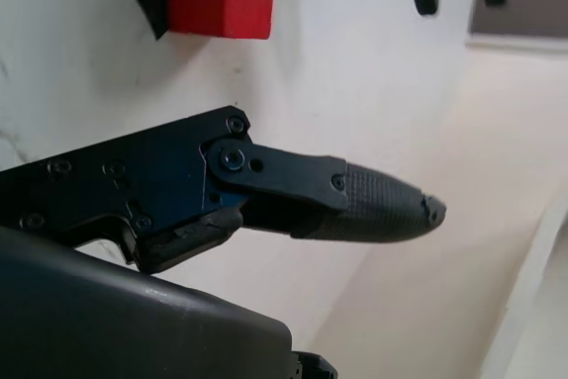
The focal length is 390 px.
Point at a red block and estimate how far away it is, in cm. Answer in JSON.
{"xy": [236, 15], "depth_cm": 21.2}
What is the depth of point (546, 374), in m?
0.71
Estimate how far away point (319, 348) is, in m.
0.68
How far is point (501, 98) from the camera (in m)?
0.84
